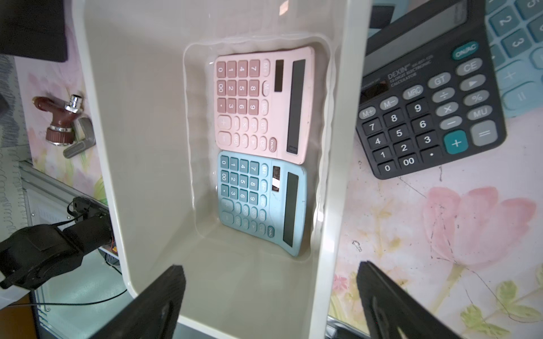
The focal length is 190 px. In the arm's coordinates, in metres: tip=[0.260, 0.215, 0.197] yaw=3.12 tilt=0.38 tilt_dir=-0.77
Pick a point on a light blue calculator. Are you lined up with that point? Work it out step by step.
Light blue calculator: pixel (261, 185)
Where the gripper would land: (303, 185)
Error right in the image ≈ -0.061 m
Error up in the image ≈ -0.011 m
Image right, in the arm's axes = (cos(yaw), sin(yaw)) = (cos(3.12), sin(3.12)) = (-1.000, 0.022)
Image up, in the arm's axes = (-sin(yaw), cos(yaw)) = (-0.022, -1.000)
Move = error right × image right + error up × image up = -0.061 × (-1.000, 0.022) + (-0.011) × (-0.022, -1.000) = (0.061, 0.010) m
Goal = tip + move = (0.260, 0.215) + (0.061, 0.010) = (0.321, 0.225) m
Length of the move = √(0.061² + 0.010²) = 0.062 m
Lined up (within 0.02 m)? 0.062 ≥ 0.02, so no
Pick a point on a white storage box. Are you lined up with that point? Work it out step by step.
White storage box: pixel (257, 292)
Where the gripper would land: (303, 185)
Error right in the image ≈ -0.042 m
Error up in the image ≈ -0.110 m
Image right, in the arm's axes = (cos(yaw), sin(yaw)) = (cos(3.12), sin(3.12)) = (-1.000, 0.022)
Image up, in the arm's axes = (-sin(yaw), cos(yaw)) = (-0.022, -1.000)
Move = error right × image right + error up × image up = -0.042 × (-1.000, 0.022) + (-0.110) × (-0.022, -1.000) = (0.044, 0.109) m
Goal = tip + move = (0.260, 0.215) + (0.044, 0.109) = (0.304, 0.324) m
Length of the move = √(0.044² + 0.109²) = 0.118 m
Lined up (within 0.02 m)? 0.118 ≥ 0.02, so no
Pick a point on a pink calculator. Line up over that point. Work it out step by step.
Pink calculator: pixel (263, 92)
Where the gripper would land: (303, 185)
Error right in the image ≈ -0.057 m
Error up in the image ≈ 0.104 m
Image right, in the arm's axes = (cos(yaw), sin(yaw)) = (cos(3.12), sin(3.12)) = (-1.000, 0.022)
Image up, in the arm's axes = (-sin(yaw), cos(yaw)) = (-0.022, -1.000)
Move = error right × image right + error up × image up = -0.057 × (-1.000, 0.022) + 0.104 × (-0.022, -1.000) = (0.055, -0.105) m
Goal = tip + move = (0.260, 0.215) + (0.055, -0.105) = (0.315, 0.110) m
Length of the move = √(0.055² + (-0.105)²) = 0.119 m
Lined up before the move (within 0.02 m)? 0.119 ≥ 0.02, so no
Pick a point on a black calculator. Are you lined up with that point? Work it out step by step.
Black calculator: pixel (430, 119)
Where the gripper would land: (303, 185)
Error right in the image ≈ 0.124 m
Error up in the image ≈ 0.074 m
Image right, in the arm's axes = (cos(yaw), sin(yaw)) = (cos(3.12), sin(3.12)) = (-1.000, 0.022)
Image up, in the arm's axes = (-sin(yaw), cos(yaw)) = (-0.022, -1.000)
Move = error right × image right + error up × image up = 0.124 × (-1.000, 0.022) + 0.074 × (-0.022, -1.000) = (-0.126, -0.071) m
Goal = tip + move = (0.260, 0.215) + (-0.126, -0.071) = (0.134, 0.144) m
Length of the move = √((-0.126)² + (-0.071)²) = 0.145 m
Lined up (within 0.02 m)? 0.145 ≥ 0.02, so no
